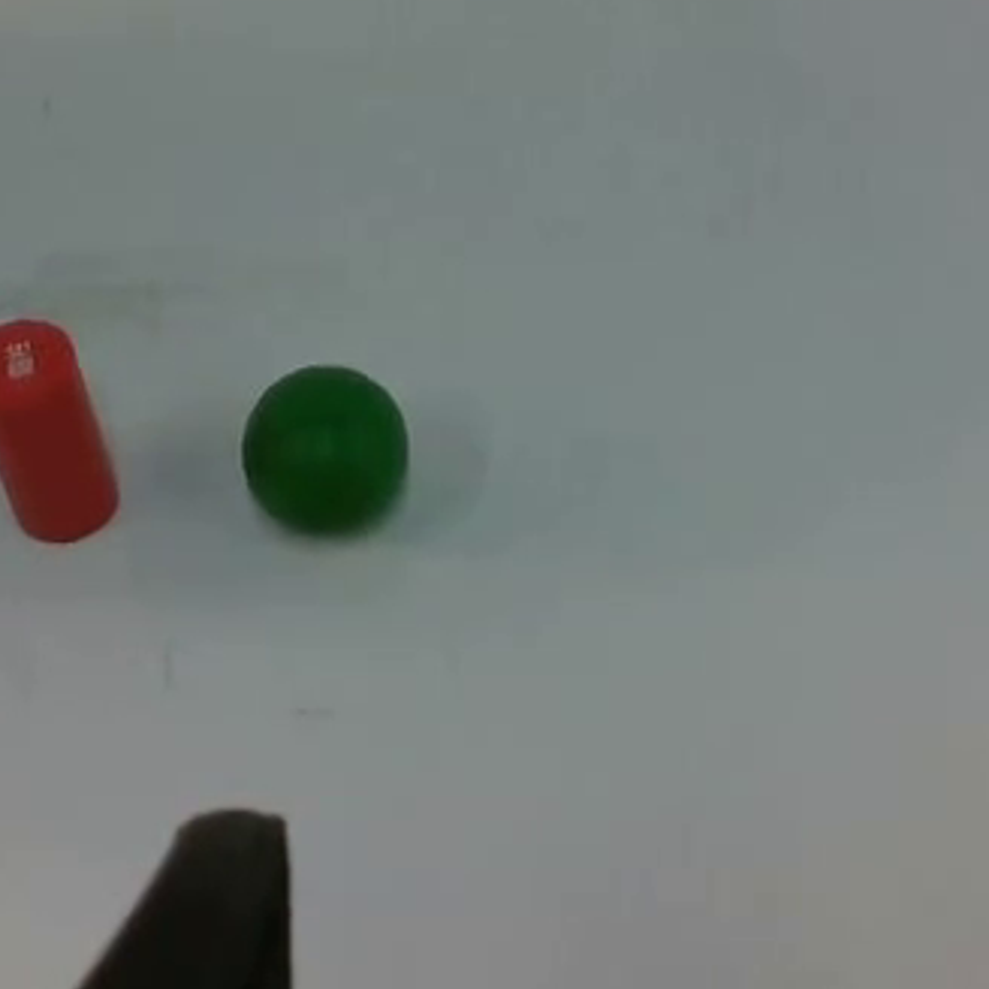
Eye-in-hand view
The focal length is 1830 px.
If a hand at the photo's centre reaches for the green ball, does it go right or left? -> Left
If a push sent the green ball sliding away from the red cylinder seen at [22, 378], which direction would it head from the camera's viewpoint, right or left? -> Right
